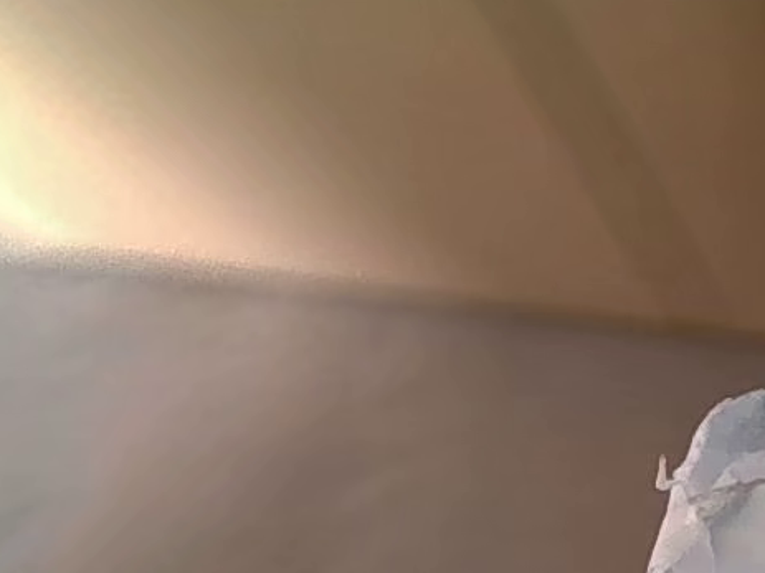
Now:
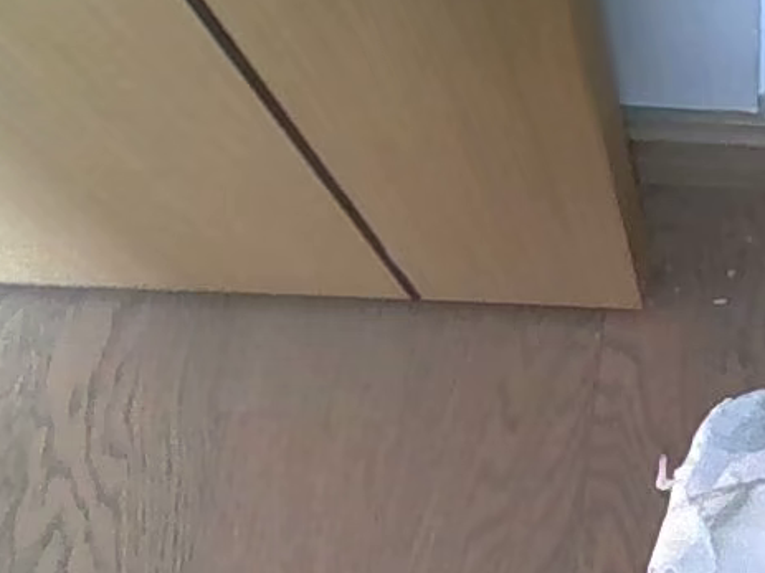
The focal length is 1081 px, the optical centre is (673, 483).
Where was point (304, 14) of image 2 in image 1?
[649, 66]
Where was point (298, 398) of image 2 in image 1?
[587, 415]
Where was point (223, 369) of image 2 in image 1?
[523, 381]
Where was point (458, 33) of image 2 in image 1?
out of view
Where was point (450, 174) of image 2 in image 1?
[760, 216]
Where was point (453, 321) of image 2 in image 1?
[740, 352]
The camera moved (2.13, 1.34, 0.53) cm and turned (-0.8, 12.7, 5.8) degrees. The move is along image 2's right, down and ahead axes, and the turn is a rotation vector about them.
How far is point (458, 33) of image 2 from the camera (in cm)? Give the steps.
Match in image 1: out of view, so can't triangulate
Depth by eye ≈ 44.6 cm
